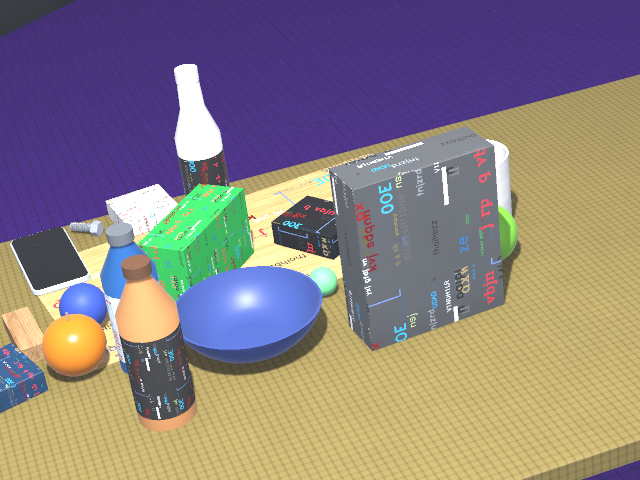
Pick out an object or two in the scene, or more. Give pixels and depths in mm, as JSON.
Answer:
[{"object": "bottle", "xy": [197, 135], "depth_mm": 1778}, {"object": "box", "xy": [418, 236], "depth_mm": 1531}]

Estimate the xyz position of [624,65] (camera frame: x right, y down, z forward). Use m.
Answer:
(0.897, -0.514, 4.083)

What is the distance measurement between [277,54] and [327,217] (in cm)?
276.1

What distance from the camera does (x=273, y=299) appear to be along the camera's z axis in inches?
65.32

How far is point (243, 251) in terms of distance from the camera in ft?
5.808

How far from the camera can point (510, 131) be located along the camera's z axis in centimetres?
202.0

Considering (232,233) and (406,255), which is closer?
(406,255)

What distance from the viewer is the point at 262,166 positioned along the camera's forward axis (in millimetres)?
3787

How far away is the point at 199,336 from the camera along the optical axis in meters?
1.615

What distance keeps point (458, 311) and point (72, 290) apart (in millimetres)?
460

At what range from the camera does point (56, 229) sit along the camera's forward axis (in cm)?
190.3

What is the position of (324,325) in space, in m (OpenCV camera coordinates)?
(0.005, 0.101, 1.631)

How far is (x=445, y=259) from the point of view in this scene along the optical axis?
5.117 ft

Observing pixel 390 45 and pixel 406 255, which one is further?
pixel 390 45

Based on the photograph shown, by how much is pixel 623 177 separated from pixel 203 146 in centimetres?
56.3

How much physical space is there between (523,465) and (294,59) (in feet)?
10.419

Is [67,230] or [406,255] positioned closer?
[406,255]

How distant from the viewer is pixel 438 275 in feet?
5.134
